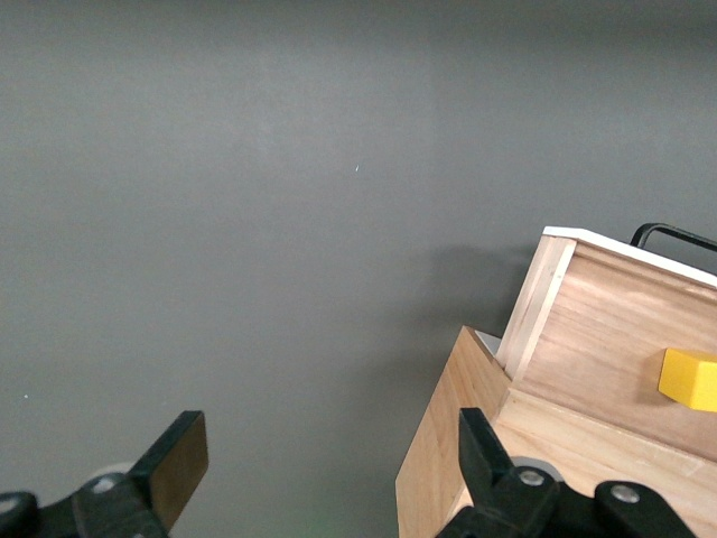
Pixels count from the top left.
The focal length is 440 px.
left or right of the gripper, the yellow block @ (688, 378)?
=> Right for the yellow block @ (688, 378).
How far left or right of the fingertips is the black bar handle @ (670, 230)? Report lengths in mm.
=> Approximately 310 mm to the right.
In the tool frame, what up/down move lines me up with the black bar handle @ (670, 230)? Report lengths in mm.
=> Move 82 mm up.
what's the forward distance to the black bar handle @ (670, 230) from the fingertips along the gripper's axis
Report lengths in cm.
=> 26.3 cm in the pointing direction.
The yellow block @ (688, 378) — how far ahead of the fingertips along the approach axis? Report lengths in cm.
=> 25.8 cm forward.
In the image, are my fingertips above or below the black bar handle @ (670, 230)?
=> In the image, the fingertips are below the black bar handle @ (670, 230).
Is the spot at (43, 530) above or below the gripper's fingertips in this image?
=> The spot at (43, 530) appears below the gripper's fingertips in the image.
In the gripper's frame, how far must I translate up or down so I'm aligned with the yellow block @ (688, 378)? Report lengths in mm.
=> Go 64 mm down.
